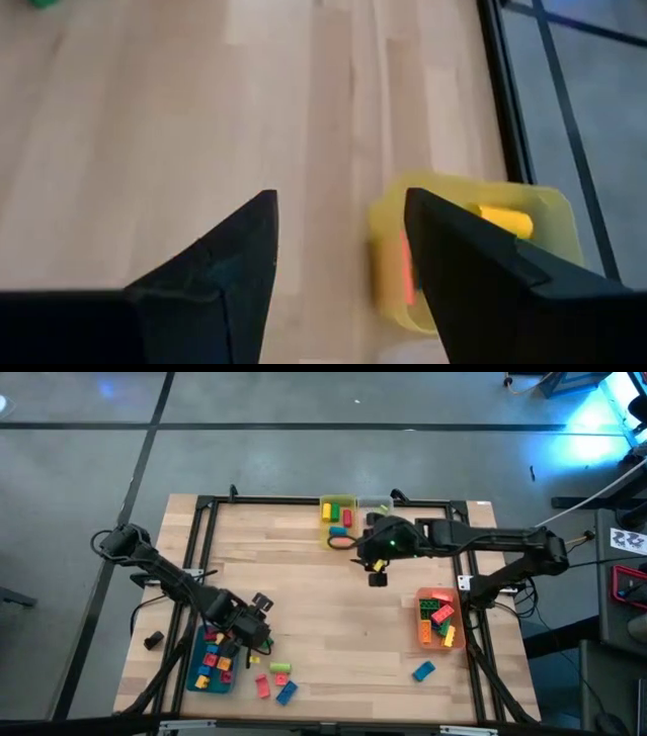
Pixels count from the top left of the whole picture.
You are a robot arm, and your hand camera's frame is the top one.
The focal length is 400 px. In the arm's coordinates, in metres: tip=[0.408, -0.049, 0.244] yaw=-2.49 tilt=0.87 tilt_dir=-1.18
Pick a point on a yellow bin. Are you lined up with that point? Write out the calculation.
Yellow bin: pixel (554, 227)
Going straight down, the gripper lands at: (225, 303)
Error right in the picture ~ 0.302 m
Error up in the picture ~ 0.073 m
Picture right, in the arm's axes = (cos(yaw), sin(yaw)) = (cos(-2.49), sin(-2.49)) = (-0.795, -0.606)
Picture up, in the arm's axes = (-sin(yaw), cos(yaw)) = (0.606, -0.795)
Move = error right * picture right + error up * picture up = 0.302 * (-0.795, -0.606) + 0.073 * (0.606, -0.795) = (-0.196, -0.241) m
Target = tip + move = (0.408, -0.049) + (-0.196, -0.241) = (0.212, -0.290) m
Length of the move = sqrt((-0.196)**2 + (-0.241)**2) = 0.311 m
Lined up (within 0.02 m)? 0.311 >= 0.02, so no
